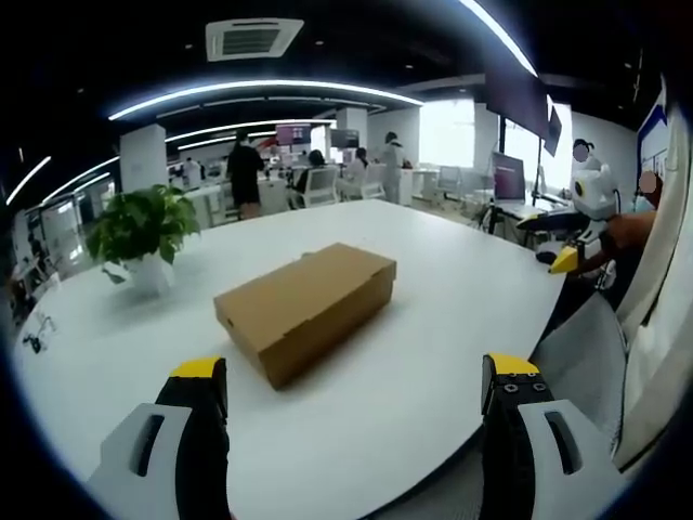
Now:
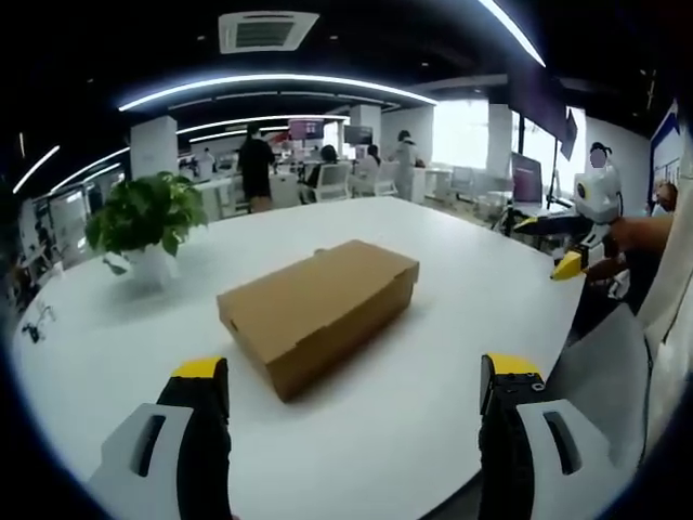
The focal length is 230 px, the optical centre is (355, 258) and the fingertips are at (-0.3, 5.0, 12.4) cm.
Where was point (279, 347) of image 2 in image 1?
[270, 338]
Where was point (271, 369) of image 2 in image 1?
[263, 360]
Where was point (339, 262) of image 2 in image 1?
[323, 264]
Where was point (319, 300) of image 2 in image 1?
[305, 297]
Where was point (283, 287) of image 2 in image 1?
[272, 287]
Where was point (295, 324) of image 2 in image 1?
[283, 318]
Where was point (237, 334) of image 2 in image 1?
[233, 330]
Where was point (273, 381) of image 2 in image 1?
[266, 372]
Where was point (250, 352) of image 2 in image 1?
[246, 347]
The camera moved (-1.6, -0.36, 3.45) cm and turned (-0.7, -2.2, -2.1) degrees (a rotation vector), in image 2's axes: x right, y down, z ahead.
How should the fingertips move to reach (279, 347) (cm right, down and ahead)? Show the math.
In image 1: (270, 338)
Lens distortion: small
Without the rotation = (270, 338) rotated by (0.7, 2.2, 2.1) degrees = (277, 331)
Shift in y = 331 - 347 = -16 px
Pixels from centre = 331 - 258 = 73 px
Depth = (focal length · move down - pixels from centre · move ahead) / shift = (230 · (-0.36) - 73 · 3.45) / (-16) = (-82.8 - 251.85) / (-16) = -334.65 / (-16) = 20.9 cm
Right of the camera ≈ -7.5 cm
Down from the camera ≈ 9.0 cm
From the fingertips = (right, down, depth) - fingertips = (-7.5, 9.0, 20.9) - (-0.3, 5.0, 12.4) = (-7.2, 4.0, 8.5) cm
If I closed now, would that point be between the fingertips? no
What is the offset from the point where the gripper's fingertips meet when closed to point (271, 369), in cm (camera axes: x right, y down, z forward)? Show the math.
In image 1: (263, 360)
Lens distortion: too large to triangulate
Estimated depth ≈ 20.3 cm
Right of the camera ≈ -8.6 cm
Down from the camera ≈ 11.4 cm
From the fingertips = (right, down, depth) - fingertips = (-8.6, 11.4, 20.3) - (-0.3, 5.0, 12.4) = (-8.3, 6.4, 7.9) cm
If I closed now, would that point be between the fingertips? no
